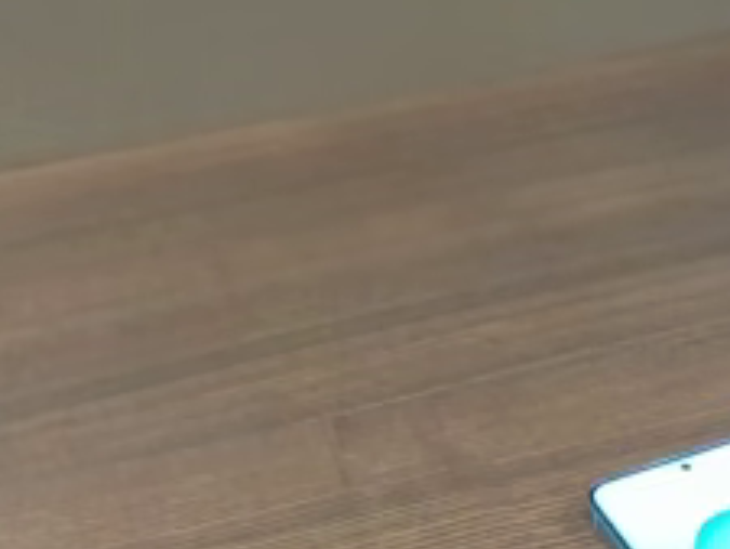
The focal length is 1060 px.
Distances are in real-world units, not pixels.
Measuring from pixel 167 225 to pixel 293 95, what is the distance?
0.138 meters

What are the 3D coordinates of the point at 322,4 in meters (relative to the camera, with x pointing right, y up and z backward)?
(-0.025, 0.153, -0.595)

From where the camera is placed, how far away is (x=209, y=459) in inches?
14.66

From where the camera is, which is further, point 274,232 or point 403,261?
point 274,232

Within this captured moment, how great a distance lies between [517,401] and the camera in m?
0.387

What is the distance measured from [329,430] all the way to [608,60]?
36.7cm

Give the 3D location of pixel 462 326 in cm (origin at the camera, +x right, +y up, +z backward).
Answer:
(3.8, -2.1, -42.9)

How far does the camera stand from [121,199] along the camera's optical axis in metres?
0.551

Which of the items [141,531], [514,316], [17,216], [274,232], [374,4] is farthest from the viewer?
[374,4]

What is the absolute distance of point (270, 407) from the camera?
15.47 inches

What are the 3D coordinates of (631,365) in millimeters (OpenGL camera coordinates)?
(97, -33, -398)

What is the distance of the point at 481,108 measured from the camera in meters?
0.608

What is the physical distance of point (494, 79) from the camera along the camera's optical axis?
2.098 ft

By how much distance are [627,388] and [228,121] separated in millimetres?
316

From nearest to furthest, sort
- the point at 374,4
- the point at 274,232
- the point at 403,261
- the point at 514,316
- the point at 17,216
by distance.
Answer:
the point at 514,316 → the point at 403,261 → the point at 274,232 → the point at 17,216 → the point at 374,4

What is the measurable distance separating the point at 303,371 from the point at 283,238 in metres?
0.105

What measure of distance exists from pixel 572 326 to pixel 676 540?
4.78 inches

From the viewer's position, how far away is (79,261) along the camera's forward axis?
1.633ft

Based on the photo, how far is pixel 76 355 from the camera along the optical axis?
432mm

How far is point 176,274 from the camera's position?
1.579 feet

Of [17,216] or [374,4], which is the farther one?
[374,4]

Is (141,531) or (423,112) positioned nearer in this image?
(141,531)

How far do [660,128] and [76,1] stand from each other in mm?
320
